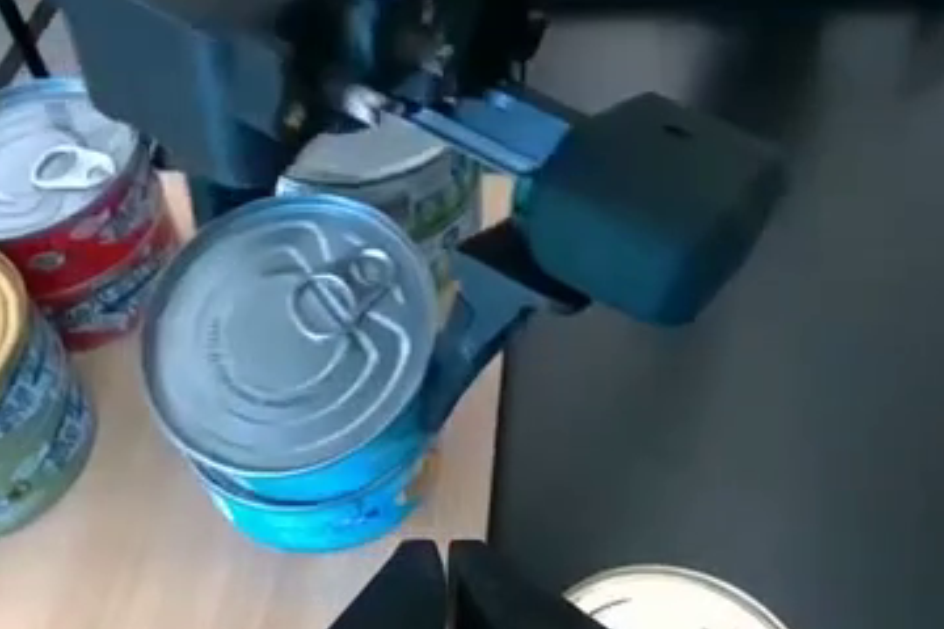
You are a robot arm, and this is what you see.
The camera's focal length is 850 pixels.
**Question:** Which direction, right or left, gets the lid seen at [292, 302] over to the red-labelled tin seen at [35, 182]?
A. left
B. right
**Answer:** A.

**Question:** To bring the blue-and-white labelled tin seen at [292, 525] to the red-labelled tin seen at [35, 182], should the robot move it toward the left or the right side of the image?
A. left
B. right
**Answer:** A.

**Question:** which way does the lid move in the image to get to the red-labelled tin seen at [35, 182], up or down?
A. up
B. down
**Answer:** A.

